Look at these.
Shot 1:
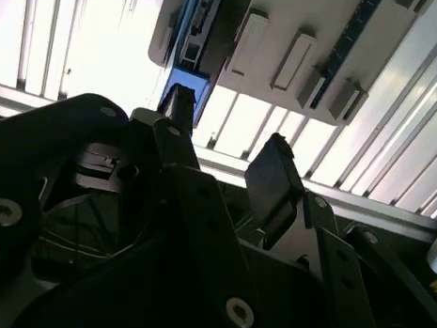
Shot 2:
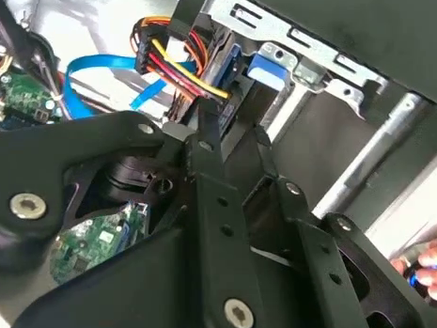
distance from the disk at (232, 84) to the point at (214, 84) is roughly 0.9 centimeters
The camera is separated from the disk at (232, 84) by 17.2 centimeters.
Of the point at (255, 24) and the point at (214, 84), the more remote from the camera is the point at (214, 84).
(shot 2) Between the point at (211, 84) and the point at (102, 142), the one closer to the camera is the point at (102, 142).
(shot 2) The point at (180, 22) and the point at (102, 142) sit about 7.1 centimeters from each other.
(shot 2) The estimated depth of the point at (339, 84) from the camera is 16.7 centimeters.
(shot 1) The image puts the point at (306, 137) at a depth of 40.2 centimeters.
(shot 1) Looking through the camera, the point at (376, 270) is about 11.2 centimeters away.
